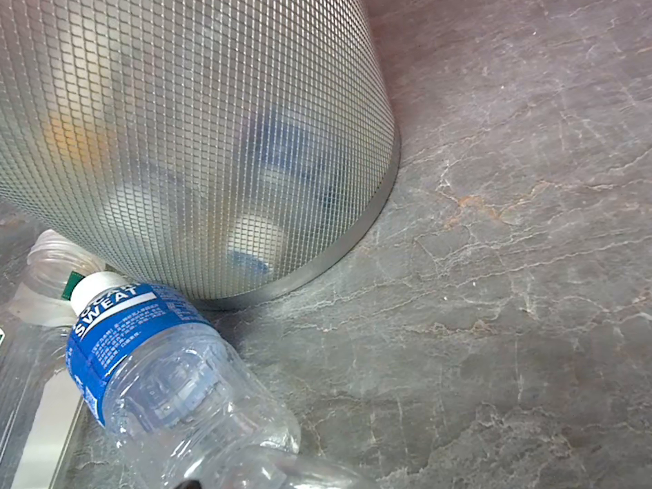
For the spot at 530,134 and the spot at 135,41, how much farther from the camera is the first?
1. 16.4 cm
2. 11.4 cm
2
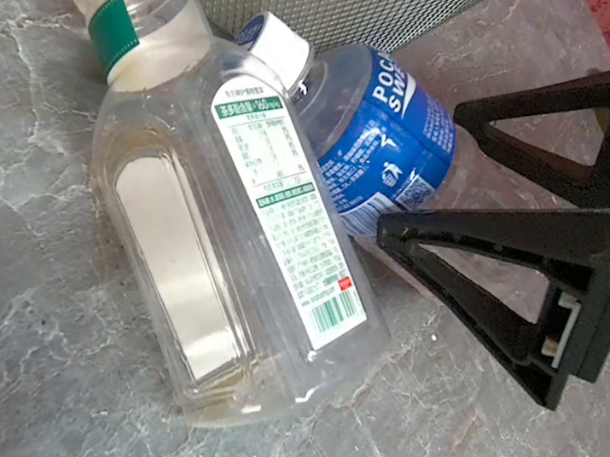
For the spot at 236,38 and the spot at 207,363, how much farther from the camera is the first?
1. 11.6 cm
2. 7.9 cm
2
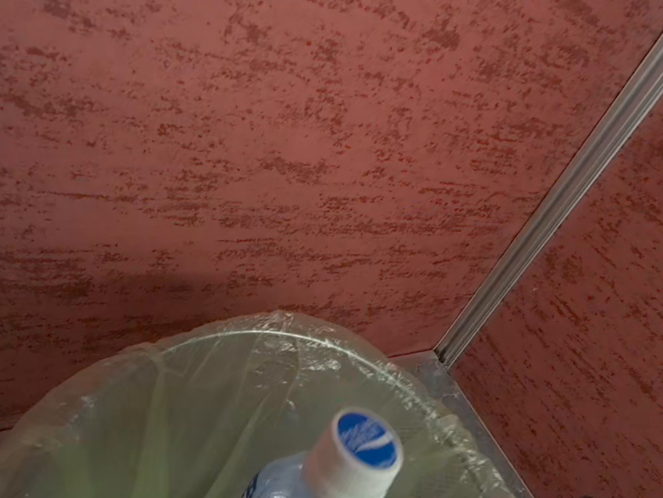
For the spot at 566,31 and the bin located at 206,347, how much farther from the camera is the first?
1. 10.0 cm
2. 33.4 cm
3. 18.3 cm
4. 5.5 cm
3
